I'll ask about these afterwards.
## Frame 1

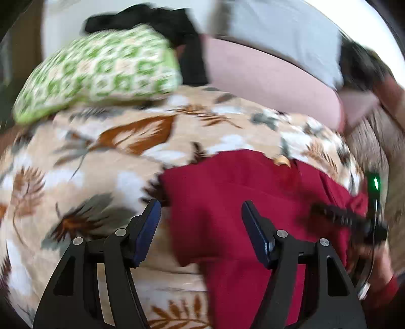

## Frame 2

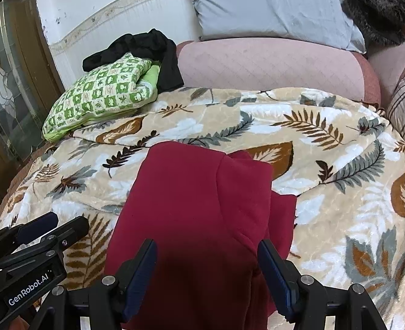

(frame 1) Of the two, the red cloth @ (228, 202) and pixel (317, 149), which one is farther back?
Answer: Probably pixel (317, 149).
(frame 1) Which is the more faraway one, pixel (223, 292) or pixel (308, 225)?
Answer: Pixel (308, 225) is farther.
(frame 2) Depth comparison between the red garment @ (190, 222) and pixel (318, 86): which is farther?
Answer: Pixel (318, 86).
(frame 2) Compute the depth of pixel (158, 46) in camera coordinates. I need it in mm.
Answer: Around 575 mm.
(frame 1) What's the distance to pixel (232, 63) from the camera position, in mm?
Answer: Looks like 387 mm.
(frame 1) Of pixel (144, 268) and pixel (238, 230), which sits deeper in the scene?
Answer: Farther: pixel (238, 230)
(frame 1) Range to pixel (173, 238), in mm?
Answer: Roughly 183 mm.
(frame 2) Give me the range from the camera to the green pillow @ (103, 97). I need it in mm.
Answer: About 517 mm from the camera.
